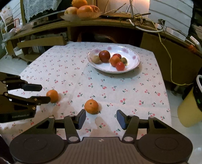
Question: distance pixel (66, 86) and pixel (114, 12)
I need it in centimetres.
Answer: 59.3cm.

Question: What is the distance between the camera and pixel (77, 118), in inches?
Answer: 3.7in.

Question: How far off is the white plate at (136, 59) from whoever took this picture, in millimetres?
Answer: 300mm.

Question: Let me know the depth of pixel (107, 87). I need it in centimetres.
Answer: 25.4cm.

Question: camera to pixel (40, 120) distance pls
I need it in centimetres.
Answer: 18.6cm.

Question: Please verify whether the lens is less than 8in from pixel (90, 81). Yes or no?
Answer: No.

